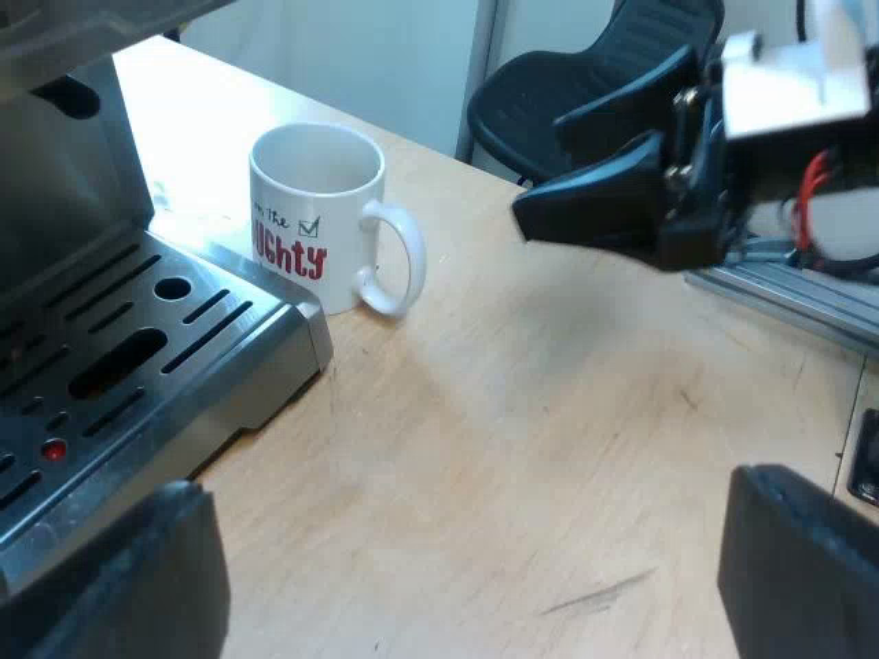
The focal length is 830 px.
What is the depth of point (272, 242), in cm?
49.7
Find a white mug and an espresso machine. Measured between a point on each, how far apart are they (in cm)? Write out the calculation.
White mug: at (319, 209), depth ≈ 47.1 cm
Espresso machine: at (147, 350), depth ≈ 42.2 cm
Difference in the image plane ≈ 11.2 cm
Depth difference = 47.1 − 42.2 = 4.9 cm
Straight-line distance = √(difference in the image plane² + depth difference²) = √(11.2² + 4.9²) = 12.2 cm
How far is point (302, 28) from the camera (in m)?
1.468
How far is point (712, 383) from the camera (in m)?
0.540
